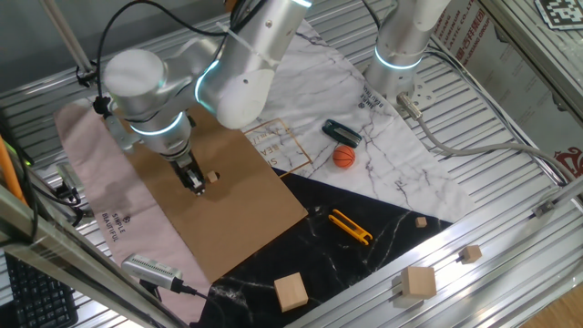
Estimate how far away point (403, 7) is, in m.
0.94
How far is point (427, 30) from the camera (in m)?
0.98
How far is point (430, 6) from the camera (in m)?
0.89
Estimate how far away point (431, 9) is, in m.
0.90
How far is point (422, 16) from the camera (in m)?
0.92
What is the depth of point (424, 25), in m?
0.95
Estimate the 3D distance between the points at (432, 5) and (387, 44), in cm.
16.2
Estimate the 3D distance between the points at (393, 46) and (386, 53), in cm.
3.3
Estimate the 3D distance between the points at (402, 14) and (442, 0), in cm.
8.9
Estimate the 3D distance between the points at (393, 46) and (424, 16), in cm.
12.4
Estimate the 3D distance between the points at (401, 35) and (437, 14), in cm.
9.1
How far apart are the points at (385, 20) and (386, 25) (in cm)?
1.7
